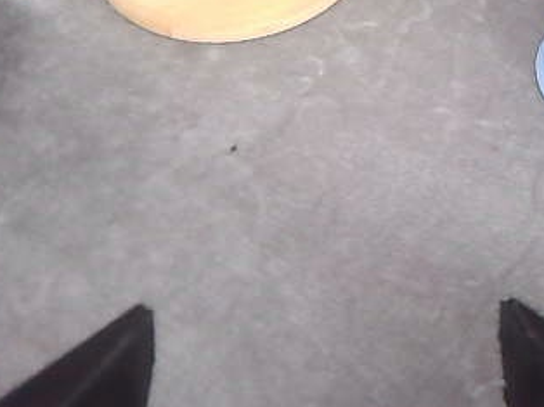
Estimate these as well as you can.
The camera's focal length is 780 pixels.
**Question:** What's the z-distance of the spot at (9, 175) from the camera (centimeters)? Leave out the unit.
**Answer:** 35.6

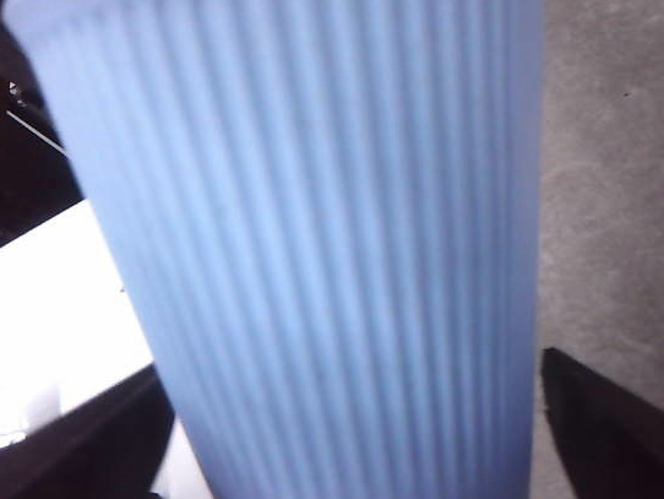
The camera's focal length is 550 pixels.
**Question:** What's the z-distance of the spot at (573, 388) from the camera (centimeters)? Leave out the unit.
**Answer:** 10.5

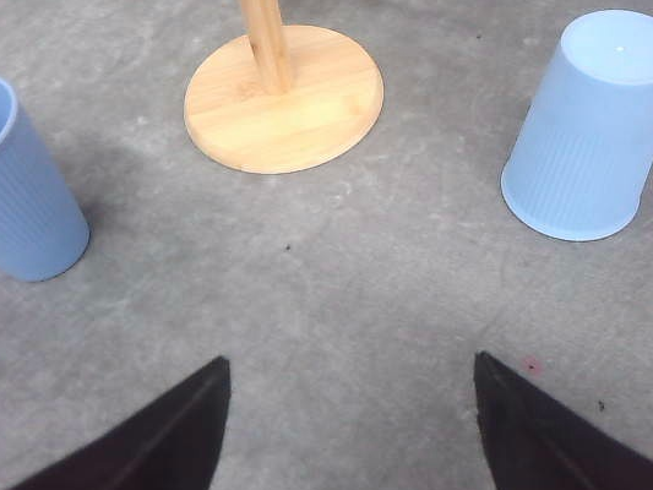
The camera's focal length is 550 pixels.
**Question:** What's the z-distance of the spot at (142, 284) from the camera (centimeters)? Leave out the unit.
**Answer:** 34.7

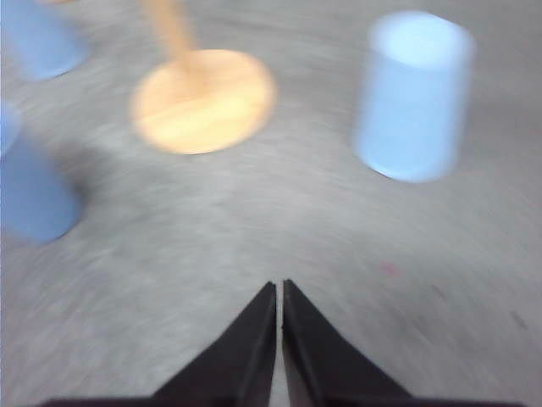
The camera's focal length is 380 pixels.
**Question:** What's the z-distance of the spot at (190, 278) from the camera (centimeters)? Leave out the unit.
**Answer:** 31.3

